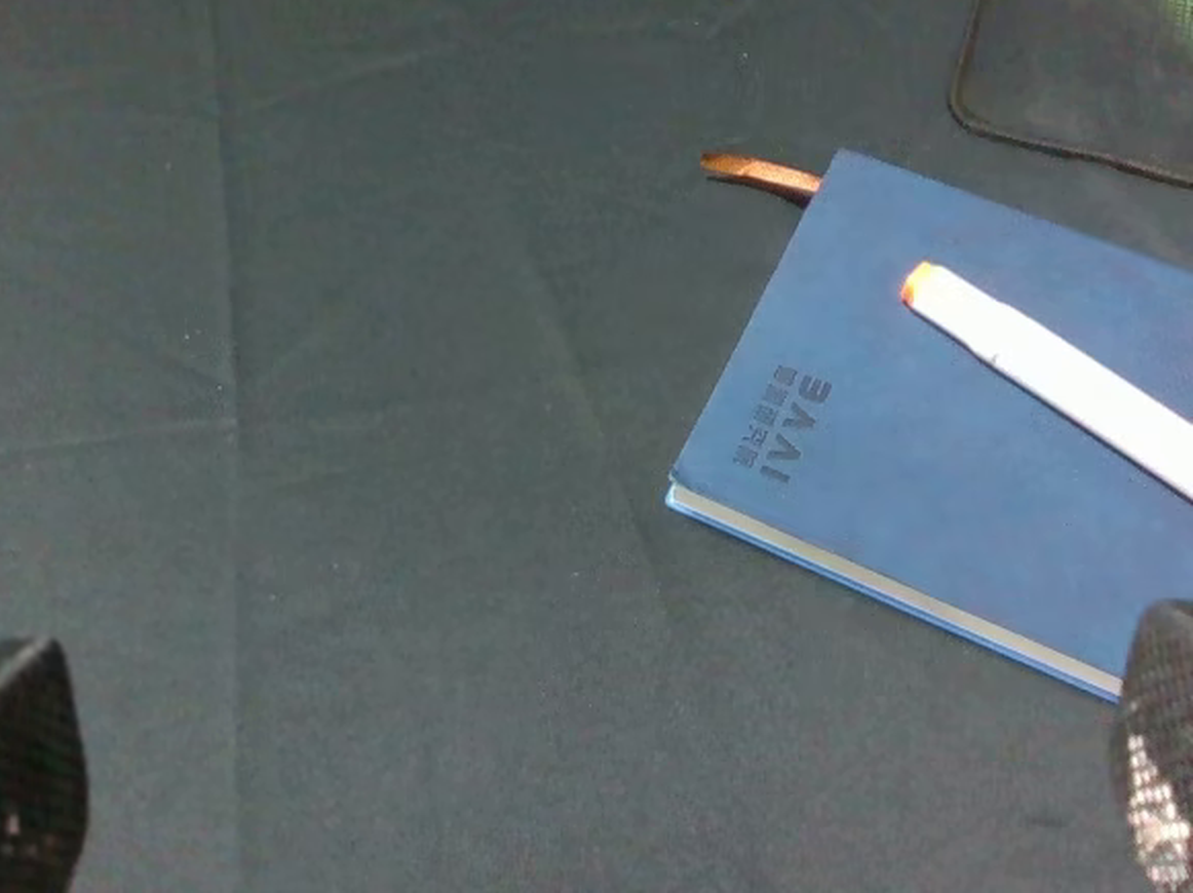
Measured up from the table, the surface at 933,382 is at 1.8 cm.
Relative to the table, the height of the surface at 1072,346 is 3.0 cm.
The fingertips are 22.9 cm off the table.
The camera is 35.0 cm above the table.
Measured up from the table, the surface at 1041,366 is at 2.7 cm.
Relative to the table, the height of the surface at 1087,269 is 1.5 cm.
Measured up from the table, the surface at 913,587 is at 1.6 cm.
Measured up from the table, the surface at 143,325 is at 0.0 cm.
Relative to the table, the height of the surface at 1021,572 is 1.6 cm.
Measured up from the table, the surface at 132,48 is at 0.0 cm.
